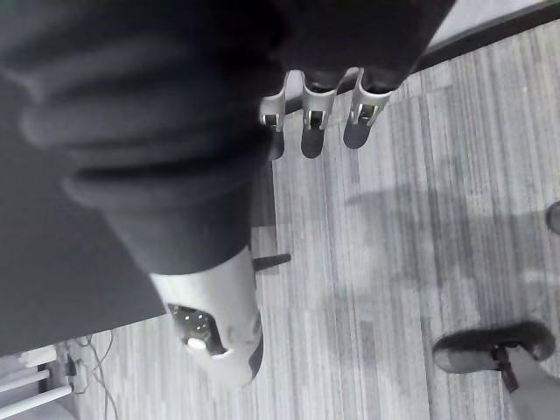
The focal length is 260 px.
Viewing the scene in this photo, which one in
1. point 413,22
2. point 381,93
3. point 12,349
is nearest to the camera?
point 413,22

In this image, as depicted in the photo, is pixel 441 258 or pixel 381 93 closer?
pixel 381 93

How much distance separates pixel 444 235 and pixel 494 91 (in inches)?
11.84

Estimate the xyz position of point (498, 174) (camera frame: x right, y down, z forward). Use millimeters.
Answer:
(435, -88, 505)

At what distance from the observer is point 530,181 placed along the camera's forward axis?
18.83 inches

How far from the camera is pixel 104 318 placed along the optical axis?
0.339m

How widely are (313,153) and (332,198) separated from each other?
0.514 meters

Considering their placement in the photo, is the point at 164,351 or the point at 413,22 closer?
the point at 413,22

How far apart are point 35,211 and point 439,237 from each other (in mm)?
668

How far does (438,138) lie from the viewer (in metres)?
0.564

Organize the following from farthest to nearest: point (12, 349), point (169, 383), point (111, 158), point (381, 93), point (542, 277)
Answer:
point (169, 383), point (542, 277), point (12, 349), point (381, 93), point (111, 158)

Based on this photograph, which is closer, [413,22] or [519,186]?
[413,22]

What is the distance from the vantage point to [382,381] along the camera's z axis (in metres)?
0.597

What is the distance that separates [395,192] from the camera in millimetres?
604

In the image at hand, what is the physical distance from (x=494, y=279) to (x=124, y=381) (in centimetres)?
144.2

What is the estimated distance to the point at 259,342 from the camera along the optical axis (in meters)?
0.085

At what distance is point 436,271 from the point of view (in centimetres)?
55.2

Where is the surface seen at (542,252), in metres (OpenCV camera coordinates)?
(0.484, 0.057, 0.464)

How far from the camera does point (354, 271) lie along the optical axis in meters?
0.644

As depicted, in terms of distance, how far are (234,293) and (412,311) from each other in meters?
0.621

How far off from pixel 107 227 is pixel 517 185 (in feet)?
2.286

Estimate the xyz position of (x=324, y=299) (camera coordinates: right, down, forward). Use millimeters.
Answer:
(133, 206, 684)

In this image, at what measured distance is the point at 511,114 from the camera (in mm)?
499
